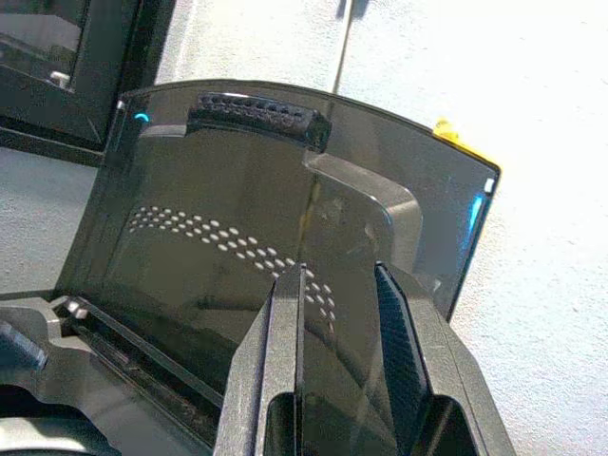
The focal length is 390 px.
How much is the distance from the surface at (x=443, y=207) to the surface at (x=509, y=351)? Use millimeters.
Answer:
222 millimeters
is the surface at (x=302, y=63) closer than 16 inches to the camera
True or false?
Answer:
false
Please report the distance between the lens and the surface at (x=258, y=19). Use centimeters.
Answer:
60.9 centimeters
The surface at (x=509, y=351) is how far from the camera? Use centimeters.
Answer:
40.7 centimeters
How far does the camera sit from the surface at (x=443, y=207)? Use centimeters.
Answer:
28.8 centimeters
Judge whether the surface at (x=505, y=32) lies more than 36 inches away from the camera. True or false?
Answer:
false
